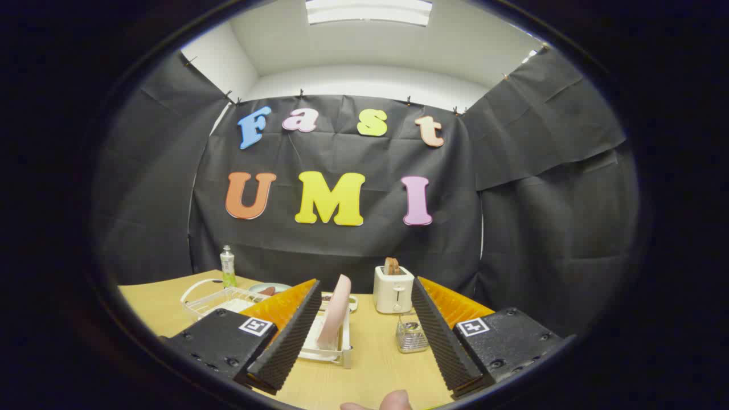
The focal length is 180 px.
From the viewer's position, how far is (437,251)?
91.6 cm

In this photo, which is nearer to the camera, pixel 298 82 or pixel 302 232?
pixel 302 232

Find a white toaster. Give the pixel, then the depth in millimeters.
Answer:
(393, 289), 518 millimeters

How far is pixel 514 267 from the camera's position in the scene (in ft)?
2.077

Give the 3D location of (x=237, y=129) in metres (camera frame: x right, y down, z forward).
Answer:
(-0.916, -0.632, 0.893)

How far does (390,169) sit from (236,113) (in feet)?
4.202

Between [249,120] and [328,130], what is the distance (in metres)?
0.618

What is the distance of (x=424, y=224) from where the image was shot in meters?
0.943

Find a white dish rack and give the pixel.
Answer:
[342, 350]

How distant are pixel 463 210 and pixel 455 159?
0.387 meters

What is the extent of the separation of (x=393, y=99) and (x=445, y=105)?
45.6 centimetres

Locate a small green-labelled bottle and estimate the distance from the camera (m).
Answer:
(228, 266), 0.512 m

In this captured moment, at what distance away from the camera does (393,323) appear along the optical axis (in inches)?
17.21

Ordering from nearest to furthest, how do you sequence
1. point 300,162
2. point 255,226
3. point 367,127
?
point 255,226, point 300,162, point 367,127

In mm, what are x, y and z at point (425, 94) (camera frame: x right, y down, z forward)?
(468, -1100, 1191)

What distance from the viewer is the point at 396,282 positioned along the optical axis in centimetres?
52.4

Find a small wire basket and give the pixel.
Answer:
[411,335]

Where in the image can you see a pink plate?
(337,310)

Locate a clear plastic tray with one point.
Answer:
[219,299]

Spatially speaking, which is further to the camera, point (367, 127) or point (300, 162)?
point (367, 127)

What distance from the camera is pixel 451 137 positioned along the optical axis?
3.566 ft

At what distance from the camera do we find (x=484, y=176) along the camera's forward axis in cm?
95.0

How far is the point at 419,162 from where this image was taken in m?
1.039
